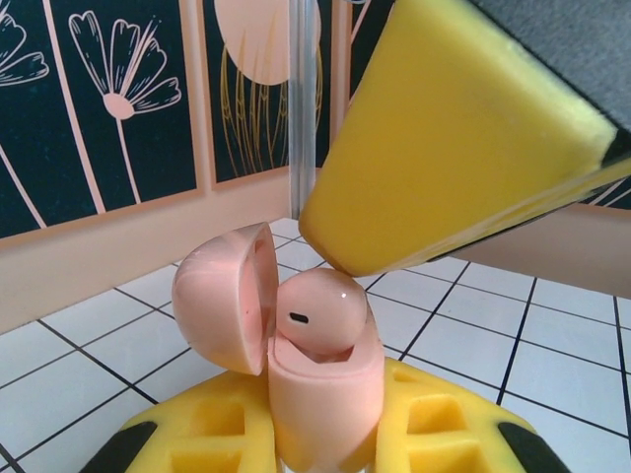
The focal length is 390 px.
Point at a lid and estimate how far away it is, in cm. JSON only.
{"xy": [222, 297], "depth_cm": 7.0}
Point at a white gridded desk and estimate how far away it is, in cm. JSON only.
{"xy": [552, 366], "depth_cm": 41.0}
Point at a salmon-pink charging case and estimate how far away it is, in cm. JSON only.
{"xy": [320, 395], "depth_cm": 6.7}
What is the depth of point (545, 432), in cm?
33.0
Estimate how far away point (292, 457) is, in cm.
7.3
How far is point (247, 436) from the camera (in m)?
0.068
